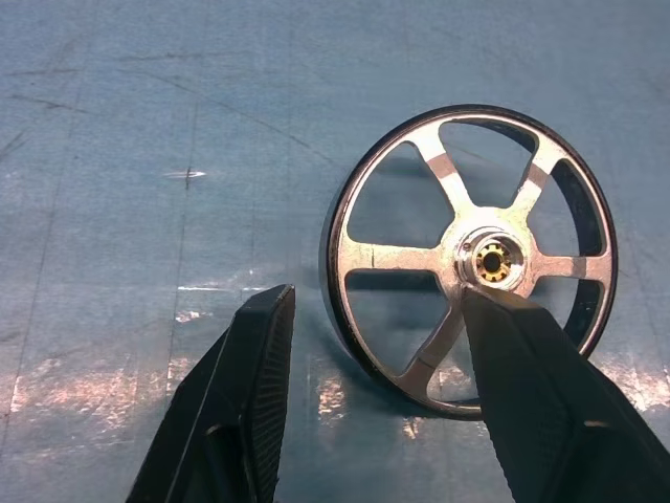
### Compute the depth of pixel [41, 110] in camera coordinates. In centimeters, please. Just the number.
13.3

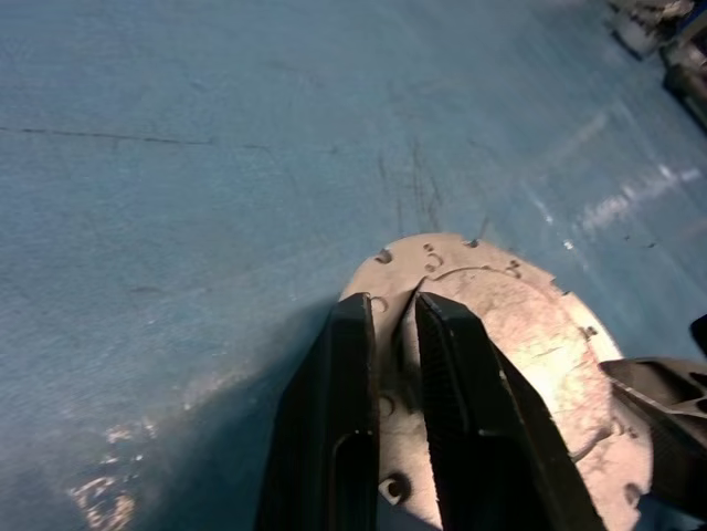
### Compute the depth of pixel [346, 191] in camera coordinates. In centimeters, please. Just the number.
20.1

